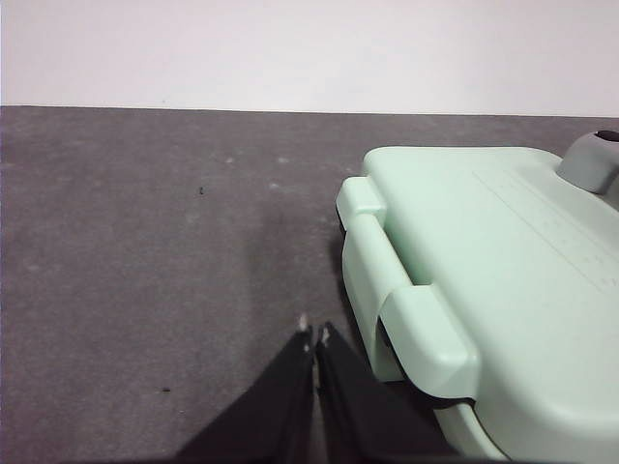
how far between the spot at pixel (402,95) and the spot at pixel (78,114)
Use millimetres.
about 485 millimetres
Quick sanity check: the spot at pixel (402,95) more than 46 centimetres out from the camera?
yes
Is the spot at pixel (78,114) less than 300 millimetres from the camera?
no
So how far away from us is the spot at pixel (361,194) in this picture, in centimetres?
about 29.1 centimetres
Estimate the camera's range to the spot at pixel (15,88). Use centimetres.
about 61.1 centimetres
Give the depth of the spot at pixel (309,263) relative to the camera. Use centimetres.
about 35.2 centimetres
